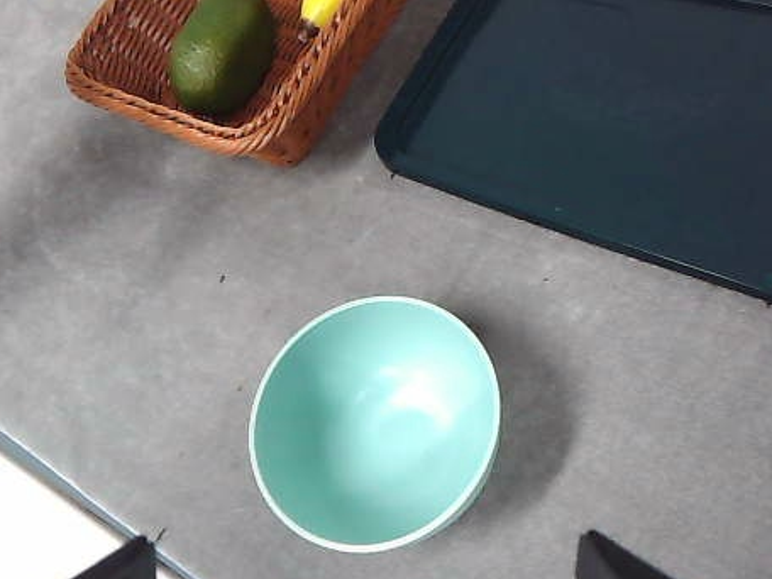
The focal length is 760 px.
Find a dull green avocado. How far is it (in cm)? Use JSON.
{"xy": [222, 51], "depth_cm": 46.5}
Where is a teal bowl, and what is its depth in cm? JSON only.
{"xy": [376, 407], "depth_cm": 39.8}
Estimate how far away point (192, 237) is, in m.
0.495
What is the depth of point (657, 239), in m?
0.378
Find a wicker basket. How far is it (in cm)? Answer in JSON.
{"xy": [117, 73], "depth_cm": 52.7}
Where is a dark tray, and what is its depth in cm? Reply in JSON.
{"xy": [696, 127], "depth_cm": 39.3}
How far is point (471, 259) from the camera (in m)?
0.416
